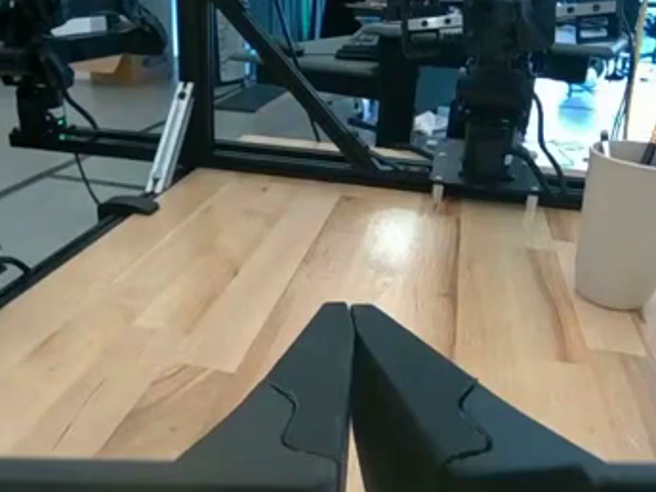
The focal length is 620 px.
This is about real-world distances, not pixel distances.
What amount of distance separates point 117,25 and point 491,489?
3.350 ft

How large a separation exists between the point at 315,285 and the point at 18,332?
0.230 meters

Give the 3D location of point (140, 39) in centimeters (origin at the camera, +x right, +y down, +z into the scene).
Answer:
(-29.2, -32.1, 94.5)

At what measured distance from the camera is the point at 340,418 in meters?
0.066

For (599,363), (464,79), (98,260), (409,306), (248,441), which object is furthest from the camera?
(464,79)

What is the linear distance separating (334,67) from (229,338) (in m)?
0.937

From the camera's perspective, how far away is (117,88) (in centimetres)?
494.0

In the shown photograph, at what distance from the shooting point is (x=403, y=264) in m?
0.567

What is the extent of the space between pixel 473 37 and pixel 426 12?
0.063m

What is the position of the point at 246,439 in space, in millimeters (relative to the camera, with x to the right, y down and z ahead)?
(-8, 19, 61)

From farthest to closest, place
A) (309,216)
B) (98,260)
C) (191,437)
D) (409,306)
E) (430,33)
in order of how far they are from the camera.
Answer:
1. (309,216)
2. (430,33)
3. (98,260)
4. (409,306)
5. (191,437)

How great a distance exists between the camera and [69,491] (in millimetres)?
34

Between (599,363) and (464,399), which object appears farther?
(599,363)

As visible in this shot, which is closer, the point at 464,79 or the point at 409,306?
the point at 409,306

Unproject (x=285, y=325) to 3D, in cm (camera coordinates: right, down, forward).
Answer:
(-3.2, 5.9, 45.7)

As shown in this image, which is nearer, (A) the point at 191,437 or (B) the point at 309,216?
(A) the point at 191,437

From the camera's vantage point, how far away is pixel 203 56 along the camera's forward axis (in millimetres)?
738

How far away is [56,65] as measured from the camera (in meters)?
0.777

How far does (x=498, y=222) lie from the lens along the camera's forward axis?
67.8 centimetres

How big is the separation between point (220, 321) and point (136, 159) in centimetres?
43.8

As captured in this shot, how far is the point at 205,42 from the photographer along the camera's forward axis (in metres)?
0.731

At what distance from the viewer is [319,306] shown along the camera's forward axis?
48.7 cm

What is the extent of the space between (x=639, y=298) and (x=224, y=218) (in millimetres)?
389
